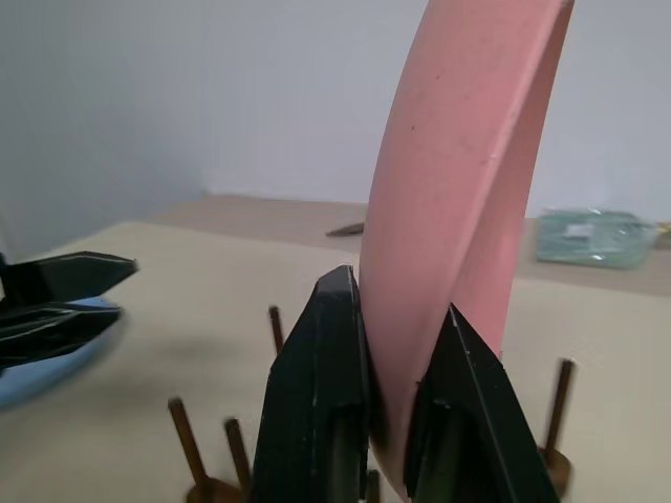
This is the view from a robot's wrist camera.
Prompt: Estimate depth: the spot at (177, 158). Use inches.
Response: 35.4

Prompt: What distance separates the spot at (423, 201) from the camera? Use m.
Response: 0.060

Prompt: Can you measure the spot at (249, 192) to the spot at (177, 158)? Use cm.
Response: 18.6

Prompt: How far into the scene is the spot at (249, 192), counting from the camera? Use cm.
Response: 85.9

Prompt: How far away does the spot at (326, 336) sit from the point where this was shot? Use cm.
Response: 6.5

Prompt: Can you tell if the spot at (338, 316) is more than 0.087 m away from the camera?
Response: no

